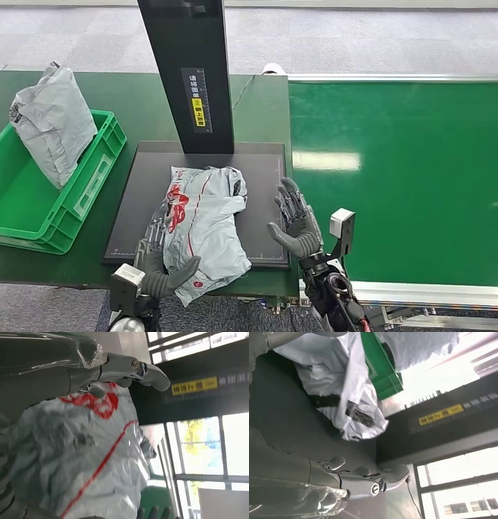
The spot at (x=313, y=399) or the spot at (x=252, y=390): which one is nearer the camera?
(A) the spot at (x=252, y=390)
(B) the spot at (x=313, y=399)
(A) the spot at (x=252, y=390)
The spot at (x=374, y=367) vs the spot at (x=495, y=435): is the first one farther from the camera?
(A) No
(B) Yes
(B) Yes
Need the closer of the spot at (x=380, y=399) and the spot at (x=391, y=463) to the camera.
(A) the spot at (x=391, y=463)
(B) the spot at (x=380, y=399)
(A) the spot at (x=391, y=463)
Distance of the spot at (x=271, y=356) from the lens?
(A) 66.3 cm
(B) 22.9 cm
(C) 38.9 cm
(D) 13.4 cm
(B) 22.9 cm
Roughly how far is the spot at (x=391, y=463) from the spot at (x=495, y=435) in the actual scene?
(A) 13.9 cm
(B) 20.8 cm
(B) 20.8 cm
